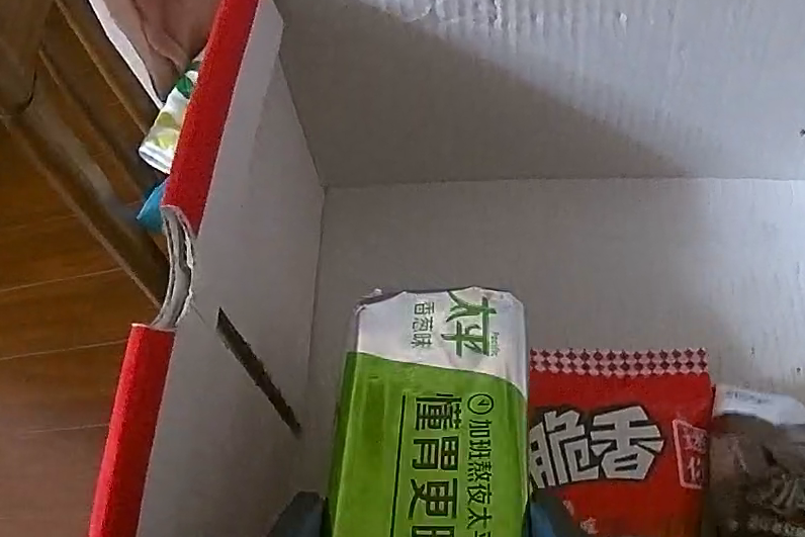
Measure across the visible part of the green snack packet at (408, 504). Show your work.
Real span ~ 3.6 cm
Endpoints: (329, 504), (525, 504)
Span in pixels = 525 - 329 = 196 px
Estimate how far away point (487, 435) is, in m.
0.144
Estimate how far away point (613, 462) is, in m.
0.186
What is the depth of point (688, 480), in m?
0.181
